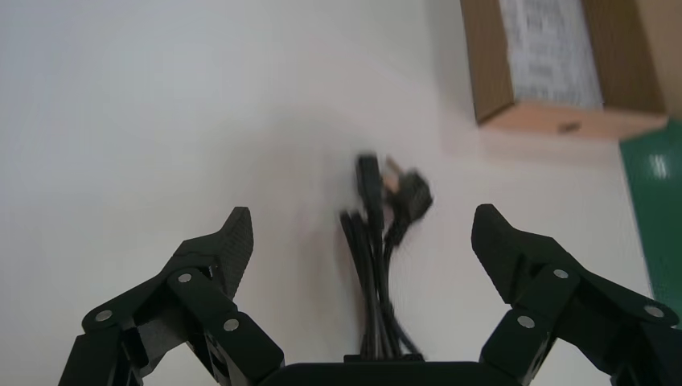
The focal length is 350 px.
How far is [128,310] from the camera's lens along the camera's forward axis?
0.286 ft

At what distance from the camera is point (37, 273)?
189mm

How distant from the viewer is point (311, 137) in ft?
0.862

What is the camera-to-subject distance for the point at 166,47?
0.786 feet

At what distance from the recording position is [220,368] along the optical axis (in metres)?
0.079

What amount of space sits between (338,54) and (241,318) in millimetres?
252

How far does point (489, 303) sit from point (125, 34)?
1.093 ft

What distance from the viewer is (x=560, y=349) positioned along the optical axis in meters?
0.299

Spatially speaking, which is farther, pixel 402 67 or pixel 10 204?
pixel 402 67

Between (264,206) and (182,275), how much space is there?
0.144m

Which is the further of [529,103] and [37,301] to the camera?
[529,103]

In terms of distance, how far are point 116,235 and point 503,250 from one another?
0.680ft

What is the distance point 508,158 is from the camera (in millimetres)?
328

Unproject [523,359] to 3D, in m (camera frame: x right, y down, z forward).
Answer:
(0.036, 0.032, 0.069)

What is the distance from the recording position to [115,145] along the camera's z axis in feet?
0.707

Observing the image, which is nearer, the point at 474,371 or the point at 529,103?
the point at 474,371

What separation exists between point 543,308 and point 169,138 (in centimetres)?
22.6

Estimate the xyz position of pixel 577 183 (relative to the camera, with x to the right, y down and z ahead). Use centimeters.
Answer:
(23.8, -1.3, 35.2)

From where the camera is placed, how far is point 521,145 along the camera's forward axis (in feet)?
1.106

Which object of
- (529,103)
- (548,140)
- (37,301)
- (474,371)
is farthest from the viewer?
(548,140)

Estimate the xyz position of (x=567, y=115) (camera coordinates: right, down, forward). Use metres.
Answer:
(0.195, -0.071, 0.303)

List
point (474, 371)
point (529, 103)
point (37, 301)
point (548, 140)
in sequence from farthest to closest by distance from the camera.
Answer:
point (548, 140)
point (529, 103)
point (37, 301)
point (474, 371)

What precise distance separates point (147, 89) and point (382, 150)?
0.172 meters
